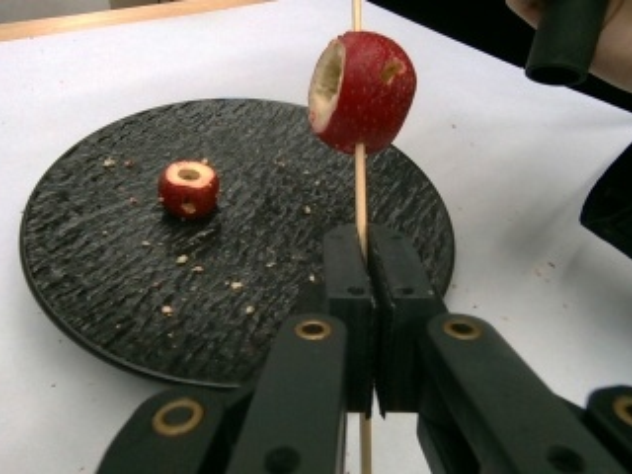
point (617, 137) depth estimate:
38.0 cm
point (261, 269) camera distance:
20.5 cm
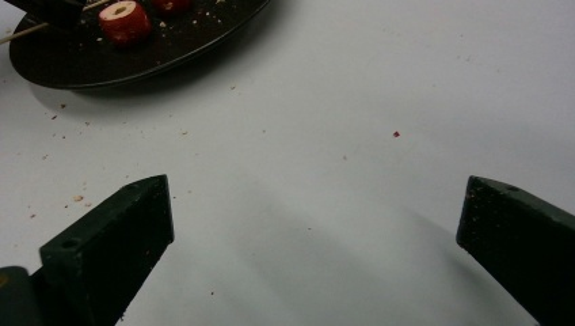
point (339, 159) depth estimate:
13.4 cm
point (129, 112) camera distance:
18.0 cm
